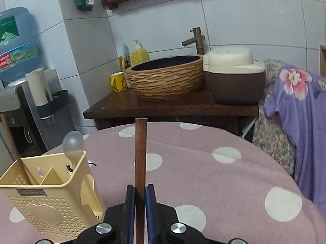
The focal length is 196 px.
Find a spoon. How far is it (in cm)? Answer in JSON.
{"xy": [73, 142], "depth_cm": 25.6}
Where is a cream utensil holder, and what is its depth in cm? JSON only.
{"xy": [44, 199], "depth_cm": 21.9}
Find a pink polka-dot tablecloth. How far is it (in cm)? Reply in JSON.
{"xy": [219, 189], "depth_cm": 33.6}
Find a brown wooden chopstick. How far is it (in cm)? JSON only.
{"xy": [139, 157], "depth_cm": 11.8}
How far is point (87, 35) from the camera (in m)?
0.93
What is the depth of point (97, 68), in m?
1.03
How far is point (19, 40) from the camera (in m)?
0.73
